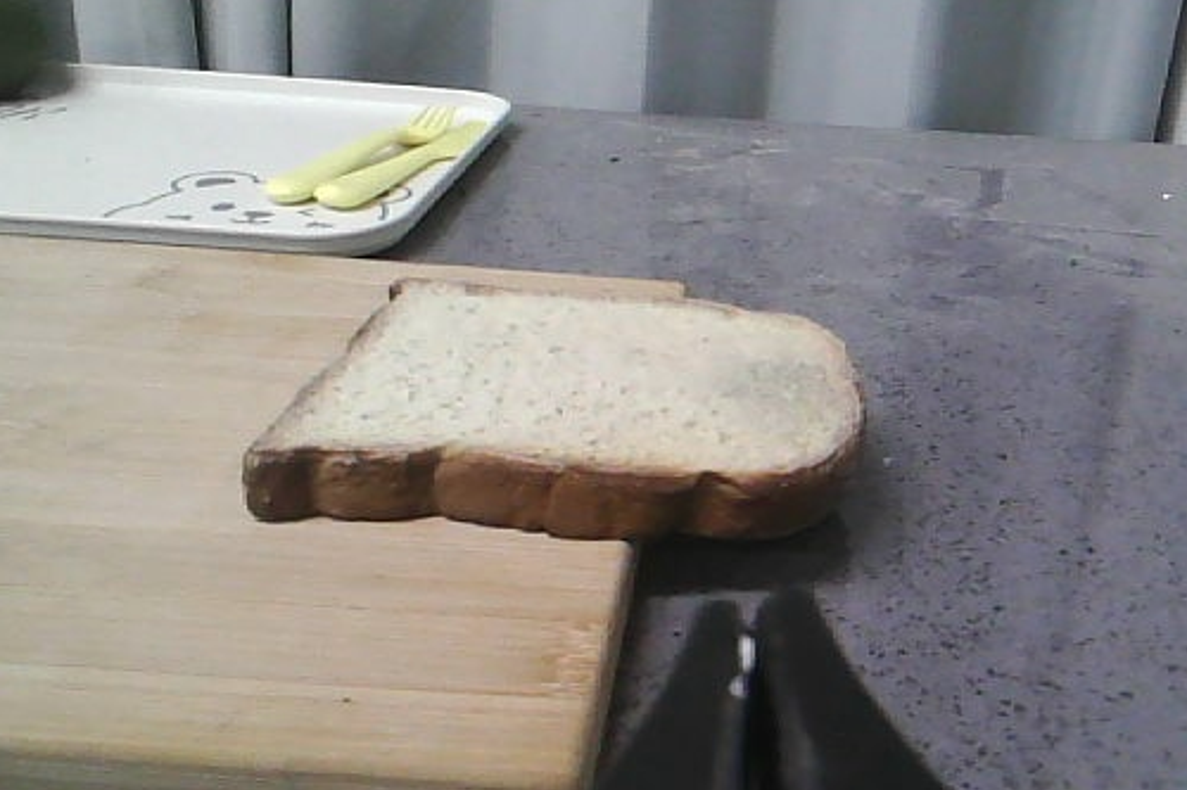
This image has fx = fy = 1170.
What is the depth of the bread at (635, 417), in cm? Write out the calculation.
Actual span ~ 13.7 cm
Opposite edges: (294, 397), (863, 431)
Span in the image = sqrt((863 - 294)**2 + (431 - 397)**2) = 570 px
Depth = focal length * actual span / span in the image = 1170 * 13.7 / 570 = 28.1 cm
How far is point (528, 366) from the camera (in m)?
0.305
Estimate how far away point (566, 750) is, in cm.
20.3
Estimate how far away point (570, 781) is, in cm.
20.0
